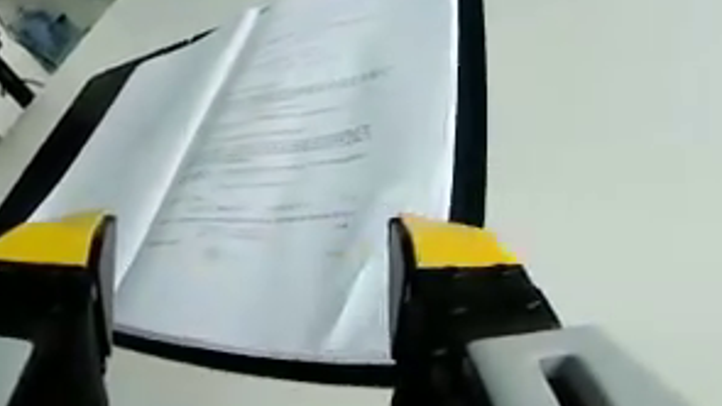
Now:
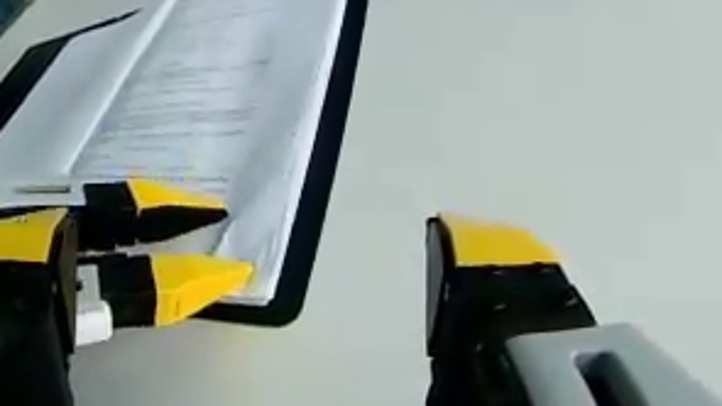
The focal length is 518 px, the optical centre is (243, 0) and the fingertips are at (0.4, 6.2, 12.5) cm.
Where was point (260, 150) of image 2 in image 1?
[388, 176]
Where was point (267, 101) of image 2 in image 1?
[387, 120]
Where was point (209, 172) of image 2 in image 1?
[328, 207]
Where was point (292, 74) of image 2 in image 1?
[411, 87]
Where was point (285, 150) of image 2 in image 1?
[418, 175]
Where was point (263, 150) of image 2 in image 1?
[391, 177]
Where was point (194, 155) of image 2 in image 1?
[307, 189]
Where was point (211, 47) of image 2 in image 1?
[308, 64]
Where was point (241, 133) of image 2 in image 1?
[360, 158]
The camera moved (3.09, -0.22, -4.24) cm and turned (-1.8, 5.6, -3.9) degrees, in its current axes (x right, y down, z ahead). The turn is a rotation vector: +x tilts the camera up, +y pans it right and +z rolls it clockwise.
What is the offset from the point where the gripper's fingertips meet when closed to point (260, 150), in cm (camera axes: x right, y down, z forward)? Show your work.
In image 1: (388, 176)
Lens distortion: too large to triangulate
Depth ≈ 26.9 cm
Right of the camera ≈ 0.9 cm
Down from the camera ≈ 8.0 cm
Offset = (right, down, depth) − fingertips = (0.9, 8.0, 26.9) − (0.4, 6.2, 12.5) = (0.5, 1.8, 14.4) cm
Between the fingers? no
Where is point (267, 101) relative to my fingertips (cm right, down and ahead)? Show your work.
In image 1: (387, 120)
Lens distortion: too large to triangulate
Depth ≈ 30.1 cm
Right of the camera = (x − centre x) × depth / focal length = (267 − 243) × 30.1 / 518 = 1.4 cm
Down from the camera = (y − centre y) × depth / focal length = (101 − 0) × 30.1 / 518 = 5.9 cm
Offset = (right, down, depth) − fingertips = (1.4, 5.9, 30.1) − (0.4, 6.2, 12.5) = (1.0, -0.3, 17.6) cm
Between the fingers? no
